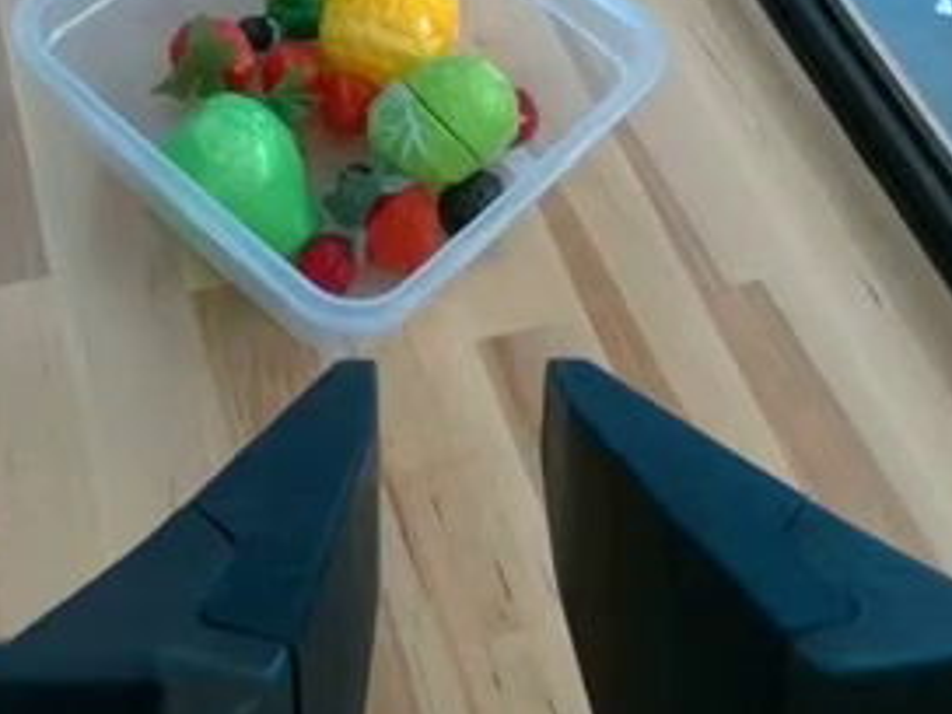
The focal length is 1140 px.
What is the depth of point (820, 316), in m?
0.426
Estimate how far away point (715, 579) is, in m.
0.065
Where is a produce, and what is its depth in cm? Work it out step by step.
Location: (390, 1)
Endpoints: (324, 16), (457, 29)
Span in pixels = √((457 - 324)² + (29 - 16)²) = 134 px
Actual span ≈ 4.9 cm
Depth = focal length · actual span / span in pixels = 1140 · 4.9 / 134 = 41.7 cm
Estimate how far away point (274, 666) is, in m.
0.056
